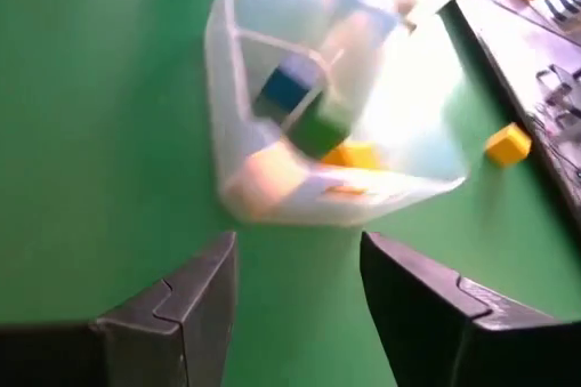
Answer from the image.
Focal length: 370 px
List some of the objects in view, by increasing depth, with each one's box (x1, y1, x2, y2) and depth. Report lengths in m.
orange block: [229, 139, 308, 217], 0.197 m
orange block: [321, 142, 384, 170], 0.258 m
green block: [288, 95, 353, 160], 0.270 m
green block: [252, 96, 290, 126], 0.288 m
blue block: [261, 54, 323, 114], 0.291 m
orange block: [485, 123, 532, 167], 0.400 m

